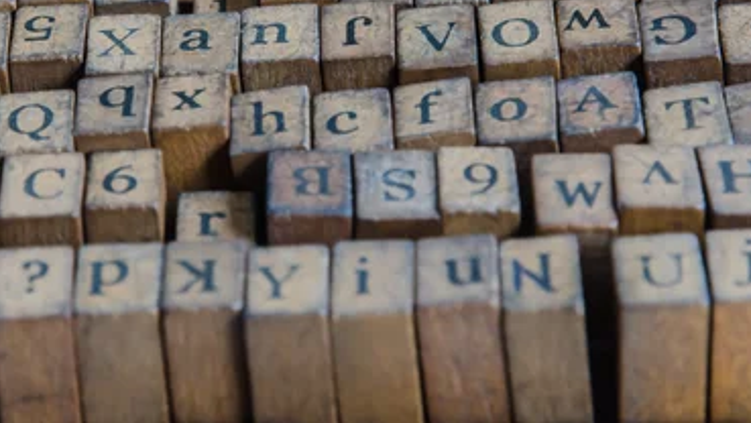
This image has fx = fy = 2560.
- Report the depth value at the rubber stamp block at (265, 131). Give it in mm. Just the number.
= 300
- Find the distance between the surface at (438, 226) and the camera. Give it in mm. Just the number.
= 288
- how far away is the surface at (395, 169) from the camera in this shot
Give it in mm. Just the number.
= 292
